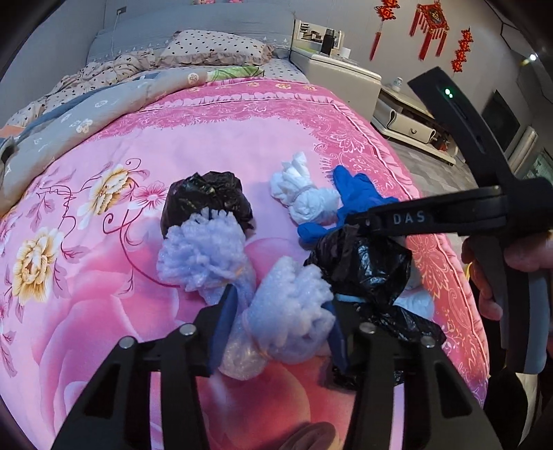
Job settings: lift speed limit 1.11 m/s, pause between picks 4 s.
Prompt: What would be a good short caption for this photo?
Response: Handheld grippers reach toward knotted plastic bags on a flowery bed.

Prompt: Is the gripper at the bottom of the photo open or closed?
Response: Open, at least partly

Prompt: Please estimate how far the point at [342, 76] lies from the pink flowered bedspread at [114, 312]. Answer in a sentence.
Response: Measured point to point, the point at [342, 76] and the pink flowered bedspread at [114, 312] are 130.0 cm apart.

Prompt: depth from camera for the point at [362, 280]
Answer in a sentence.
Response: The point at [362, 280] lies at roughly 12.4 cm from the camera.

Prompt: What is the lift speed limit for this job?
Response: 1.11 m/s

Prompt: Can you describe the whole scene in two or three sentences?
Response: Several crumpled and knotted plastic bags in white, black and blue lie on a pink flowered bedspread. A black gripper is in the foreground, and another black gripper-like device held by a hand reaches in from the right. Behind them are pillows, white furniture and red hanging decorations on the wall.

Prompt: Estimate how far from the lens the pink flowered bedspread at [114, 312] is. Answer in a sentence.
Response: The pink flowered bedspread at [114, 312] has a depth from the camera of 12.6 cm.

